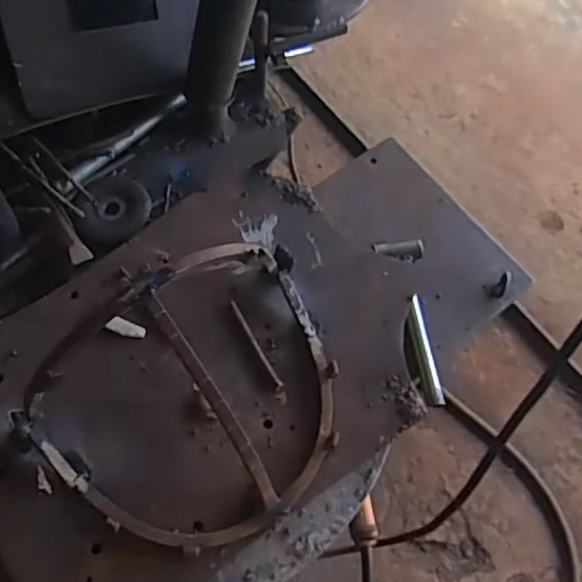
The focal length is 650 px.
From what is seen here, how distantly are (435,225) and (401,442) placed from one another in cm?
60.1

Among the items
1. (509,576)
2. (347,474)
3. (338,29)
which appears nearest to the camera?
(347,474)

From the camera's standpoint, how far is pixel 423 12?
2.075 m

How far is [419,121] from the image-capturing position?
1.831 metres

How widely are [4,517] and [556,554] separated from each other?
119.5cm

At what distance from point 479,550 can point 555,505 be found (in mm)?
186

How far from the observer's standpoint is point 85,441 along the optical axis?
0.527 m

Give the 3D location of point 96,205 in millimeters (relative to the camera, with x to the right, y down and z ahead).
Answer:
(-196, -86, 638)

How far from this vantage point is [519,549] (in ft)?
4.436

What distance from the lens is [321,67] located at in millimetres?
1841

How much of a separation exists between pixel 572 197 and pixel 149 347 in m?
1.603

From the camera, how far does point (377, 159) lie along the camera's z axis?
1.037 m

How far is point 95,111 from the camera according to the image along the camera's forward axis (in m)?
0.638

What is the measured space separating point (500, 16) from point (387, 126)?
695 millimetres

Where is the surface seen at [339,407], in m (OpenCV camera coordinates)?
(0.040, 0.099, 0.560)

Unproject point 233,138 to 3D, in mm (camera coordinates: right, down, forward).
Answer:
(-66, -173, 721)

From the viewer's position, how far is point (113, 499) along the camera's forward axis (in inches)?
20.13

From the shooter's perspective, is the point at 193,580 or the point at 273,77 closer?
the point at 193,580

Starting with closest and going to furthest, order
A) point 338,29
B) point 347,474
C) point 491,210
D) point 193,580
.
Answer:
point 193,580, point 347,474, point 338,29, point 491,210

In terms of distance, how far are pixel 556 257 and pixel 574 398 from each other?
0.353 meters

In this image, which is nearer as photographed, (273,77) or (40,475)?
(40,475)

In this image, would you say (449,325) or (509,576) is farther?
(509,576)

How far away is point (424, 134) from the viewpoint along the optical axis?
1821 millimetres
